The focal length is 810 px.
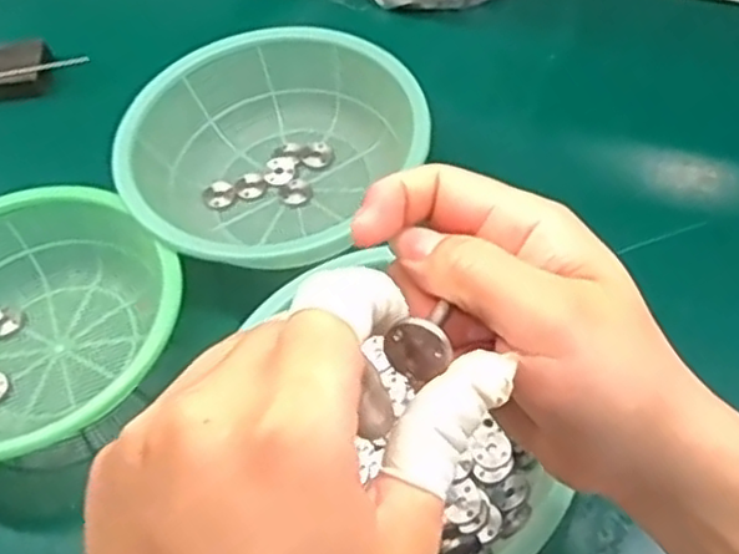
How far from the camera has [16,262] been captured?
554mm

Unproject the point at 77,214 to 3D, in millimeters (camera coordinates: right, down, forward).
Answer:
(-174, -41, 539)

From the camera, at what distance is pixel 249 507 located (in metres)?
0.197

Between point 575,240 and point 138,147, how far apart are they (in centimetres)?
36.0

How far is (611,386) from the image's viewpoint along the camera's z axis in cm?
23.7

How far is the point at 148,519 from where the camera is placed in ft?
0.678

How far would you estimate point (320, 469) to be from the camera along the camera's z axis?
200mm

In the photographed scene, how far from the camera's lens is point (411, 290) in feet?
0.897

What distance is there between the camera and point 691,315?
1.626 feet

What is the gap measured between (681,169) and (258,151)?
30.2 cm

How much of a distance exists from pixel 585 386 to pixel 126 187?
35.1 centimetres

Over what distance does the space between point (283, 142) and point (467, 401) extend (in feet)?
1.305

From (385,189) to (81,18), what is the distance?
22.04 inches

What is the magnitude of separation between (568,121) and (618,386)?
1.255 ft

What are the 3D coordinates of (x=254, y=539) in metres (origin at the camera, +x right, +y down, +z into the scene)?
(-0.024, 0.059, 0.196)

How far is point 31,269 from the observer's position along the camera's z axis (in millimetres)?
557

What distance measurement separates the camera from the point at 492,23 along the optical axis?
2.113 ft

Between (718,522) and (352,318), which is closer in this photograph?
(352,318)

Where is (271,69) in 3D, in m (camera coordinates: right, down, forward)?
(-0.066, -0.150, 0.588)
